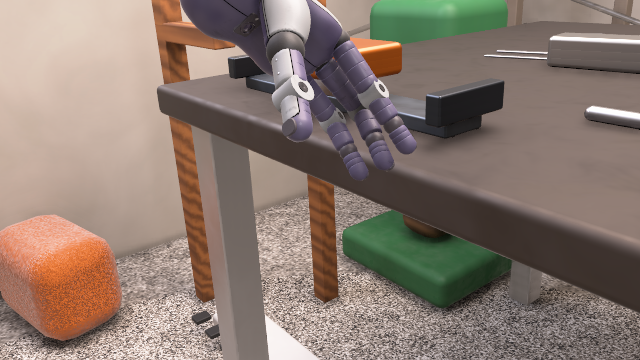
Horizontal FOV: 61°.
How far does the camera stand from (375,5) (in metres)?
1.71

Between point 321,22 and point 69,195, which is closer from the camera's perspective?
point 321,22

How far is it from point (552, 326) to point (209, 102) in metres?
1.31

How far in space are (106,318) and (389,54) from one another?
4.591 ft

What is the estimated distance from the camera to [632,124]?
0.56 metres

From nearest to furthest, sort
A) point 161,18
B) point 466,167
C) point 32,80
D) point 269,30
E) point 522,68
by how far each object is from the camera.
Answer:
point 269,30
point 466,167
point 522,68
point 161,18
point 32,80

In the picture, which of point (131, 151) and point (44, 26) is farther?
point (131, 151)

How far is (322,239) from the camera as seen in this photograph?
170.2cm

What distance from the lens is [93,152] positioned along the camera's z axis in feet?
6.47

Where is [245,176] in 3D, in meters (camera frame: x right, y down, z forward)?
(-0.128, -0.006, 0.943)

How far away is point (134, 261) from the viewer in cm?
211.3

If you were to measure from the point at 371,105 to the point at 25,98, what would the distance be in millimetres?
1718

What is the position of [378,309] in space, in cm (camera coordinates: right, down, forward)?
(18.6, 41.1, 174.1)

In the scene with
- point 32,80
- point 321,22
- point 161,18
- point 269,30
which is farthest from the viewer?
point 32,80

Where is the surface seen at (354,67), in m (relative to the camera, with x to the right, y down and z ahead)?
(0.026, -0.085, 0.413)

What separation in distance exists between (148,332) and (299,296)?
0.49 m

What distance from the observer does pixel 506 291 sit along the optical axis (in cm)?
180.0

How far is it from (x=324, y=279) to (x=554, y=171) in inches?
52.92

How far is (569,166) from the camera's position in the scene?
18.58 inches

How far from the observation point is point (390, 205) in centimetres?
51.7

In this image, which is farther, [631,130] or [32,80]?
[32,80]

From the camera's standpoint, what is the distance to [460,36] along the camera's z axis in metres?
1.32

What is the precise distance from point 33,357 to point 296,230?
1059 mm
